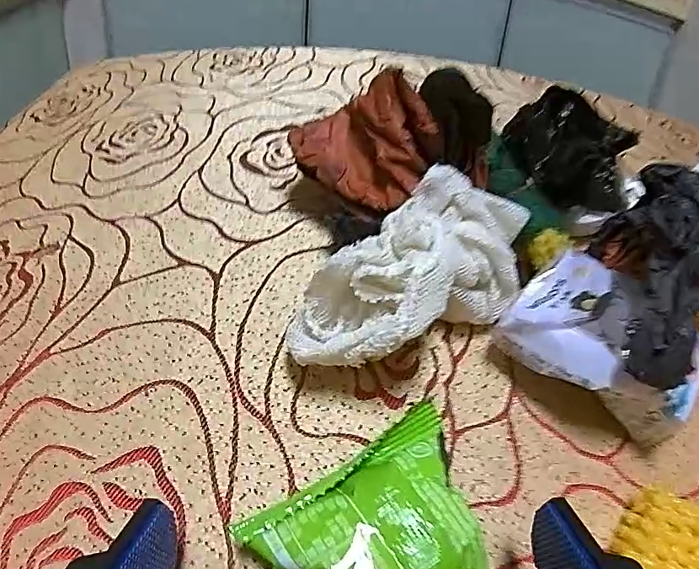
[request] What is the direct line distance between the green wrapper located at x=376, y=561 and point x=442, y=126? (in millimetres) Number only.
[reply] 140
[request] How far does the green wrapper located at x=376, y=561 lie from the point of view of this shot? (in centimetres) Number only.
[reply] 9.9
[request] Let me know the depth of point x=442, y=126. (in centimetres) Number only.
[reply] 17.5
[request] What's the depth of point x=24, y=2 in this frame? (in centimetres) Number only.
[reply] 60.6
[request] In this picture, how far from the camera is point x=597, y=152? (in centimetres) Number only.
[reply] 18.4
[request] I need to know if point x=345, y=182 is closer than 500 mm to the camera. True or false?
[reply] True.
